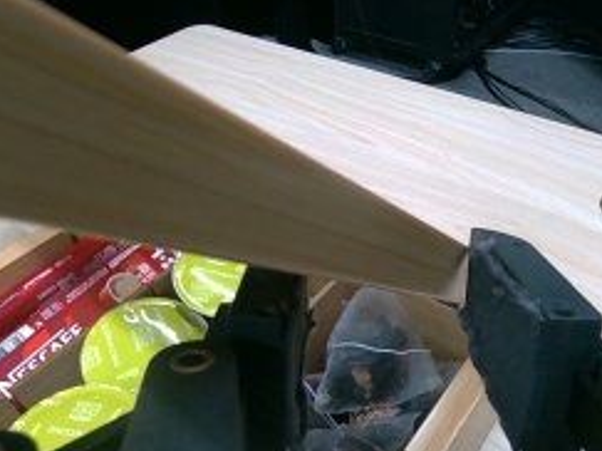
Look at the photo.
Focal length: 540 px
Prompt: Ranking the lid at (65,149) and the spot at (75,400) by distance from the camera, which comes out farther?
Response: The spot at (75,400).

